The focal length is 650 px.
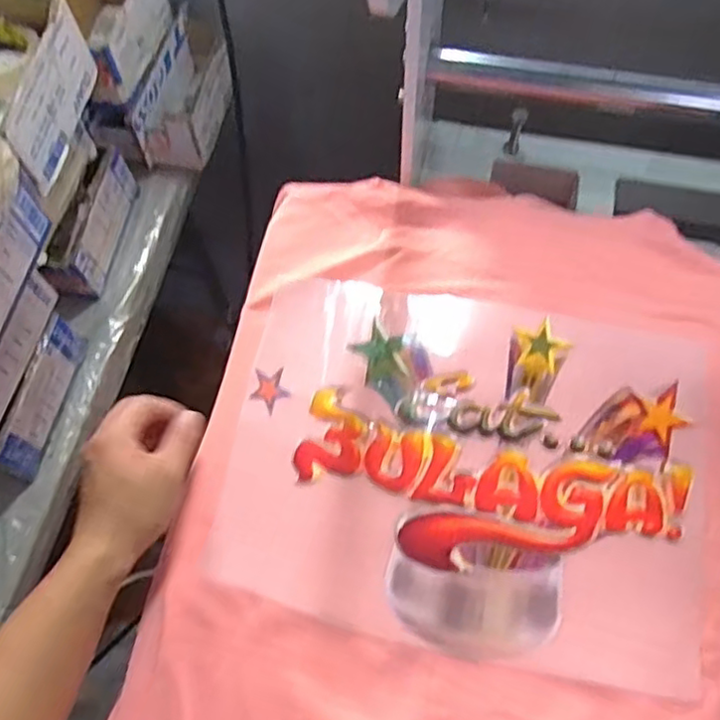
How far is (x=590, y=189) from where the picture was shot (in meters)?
0.887

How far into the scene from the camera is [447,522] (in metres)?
0.474

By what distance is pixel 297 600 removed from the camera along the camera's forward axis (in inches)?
17.93

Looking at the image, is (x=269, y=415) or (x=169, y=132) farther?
(x=169, y=132)

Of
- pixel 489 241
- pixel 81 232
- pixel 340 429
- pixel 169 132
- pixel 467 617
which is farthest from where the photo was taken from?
pixel 169 132

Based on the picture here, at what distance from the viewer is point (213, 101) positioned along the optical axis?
0.777m

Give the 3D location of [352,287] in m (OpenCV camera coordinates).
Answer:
(-0.007, -0.061, 0.561)

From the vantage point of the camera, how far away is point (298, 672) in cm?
43.5

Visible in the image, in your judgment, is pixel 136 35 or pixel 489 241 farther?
pixel 136 35

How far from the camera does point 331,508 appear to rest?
0.483 m

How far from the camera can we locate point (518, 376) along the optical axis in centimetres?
52.6

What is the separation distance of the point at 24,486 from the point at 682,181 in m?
0.858

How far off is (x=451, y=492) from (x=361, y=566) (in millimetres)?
87

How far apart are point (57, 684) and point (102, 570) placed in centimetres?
7.0

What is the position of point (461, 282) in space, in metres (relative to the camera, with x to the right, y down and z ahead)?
(0.085, -0.065, 0.557)

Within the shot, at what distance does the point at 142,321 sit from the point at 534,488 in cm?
47.8

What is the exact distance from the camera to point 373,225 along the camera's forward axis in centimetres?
59.1

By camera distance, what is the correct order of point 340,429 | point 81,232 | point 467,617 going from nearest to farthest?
1. point 467,617
2. point 340,429
3. point 81,232

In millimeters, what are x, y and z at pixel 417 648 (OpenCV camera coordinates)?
(40, 202, 440)

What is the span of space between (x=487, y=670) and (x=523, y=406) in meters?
0.199

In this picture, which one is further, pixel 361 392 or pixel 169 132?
pixel 169 132

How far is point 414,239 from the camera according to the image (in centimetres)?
58.4

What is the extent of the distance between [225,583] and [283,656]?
0.066 meters
